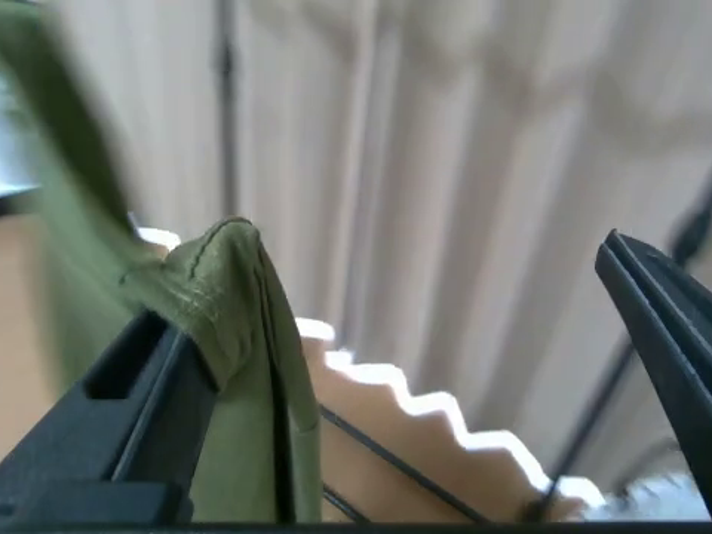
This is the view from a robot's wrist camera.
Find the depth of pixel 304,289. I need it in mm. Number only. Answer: 1235
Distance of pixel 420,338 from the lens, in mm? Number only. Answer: 1124
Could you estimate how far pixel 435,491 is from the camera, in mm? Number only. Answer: 1015
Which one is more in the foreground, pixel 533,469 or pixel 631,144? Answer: pixel 631,144
